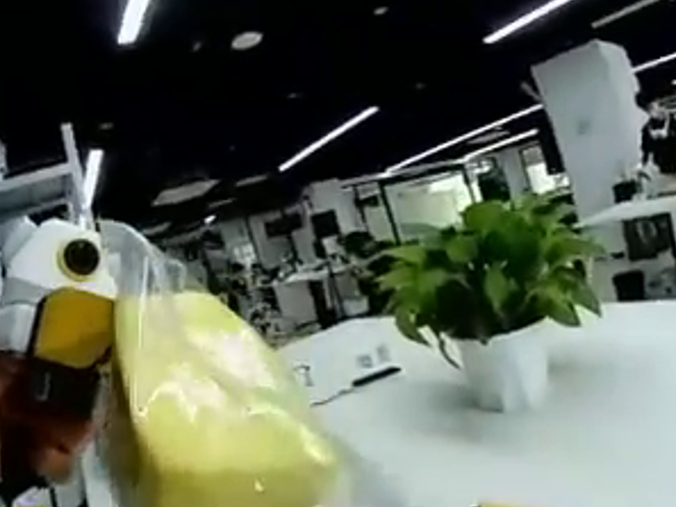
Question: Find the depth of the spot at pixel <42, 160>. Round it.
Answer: 372 cm

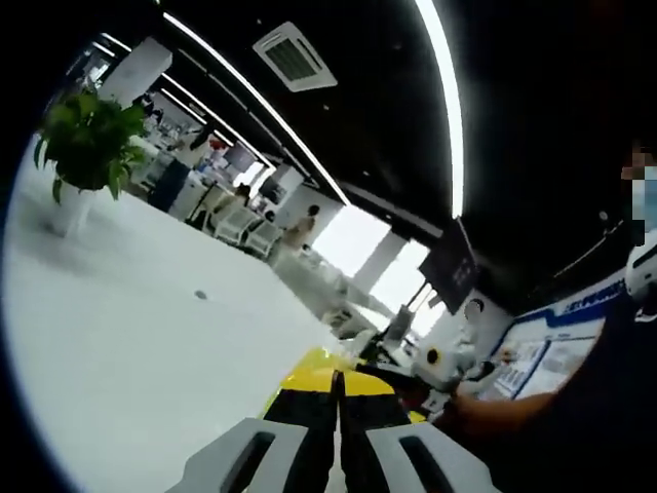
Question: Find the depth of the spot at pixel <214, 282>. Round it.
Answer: 64 cm

